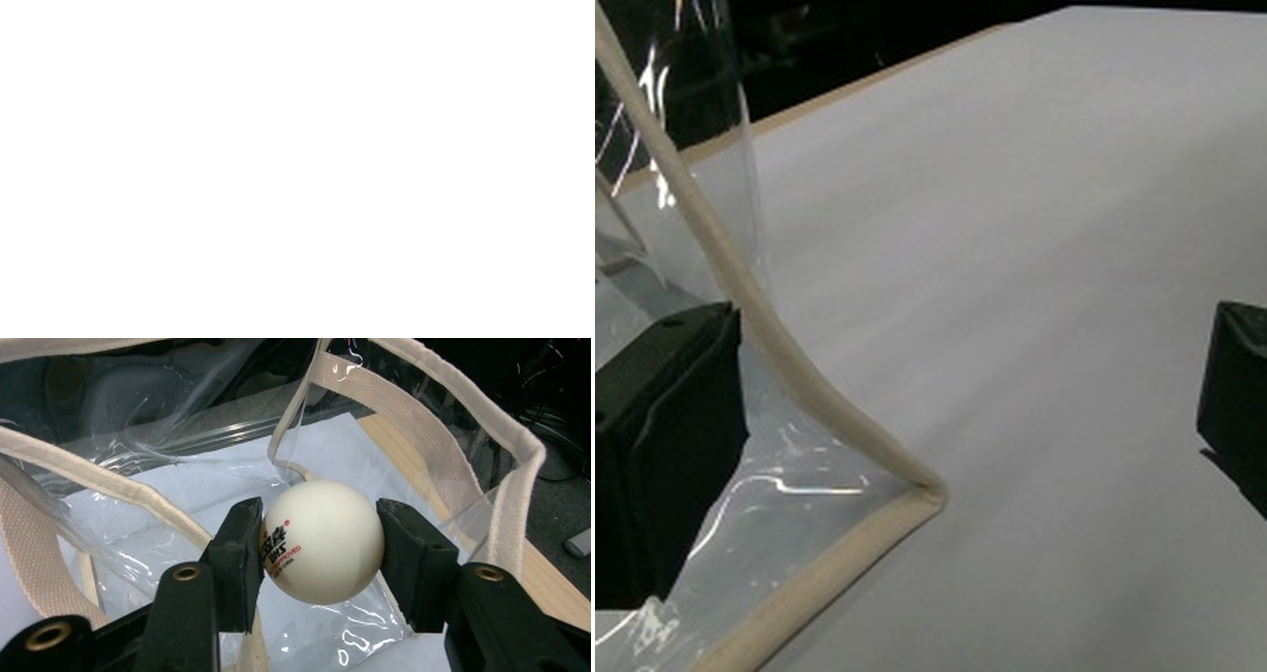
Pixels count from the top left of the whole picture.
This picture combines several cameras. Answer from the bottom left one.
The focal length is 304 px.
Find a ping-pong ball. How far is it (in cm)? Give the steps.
Pixel: (321, 543)
Endpoints: (323, 480), (323, 604)
Span in pixels = 604 - 480 = 124 px
Real span ≈ 3.7 cm
Depth = focal length · real span / span in pixels = 304 · 3.7 / 124 = 9.1 cm
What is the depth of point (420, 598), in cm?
7.4
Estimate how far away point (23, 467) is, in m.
0.140
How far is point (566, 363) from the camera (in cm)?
134.2
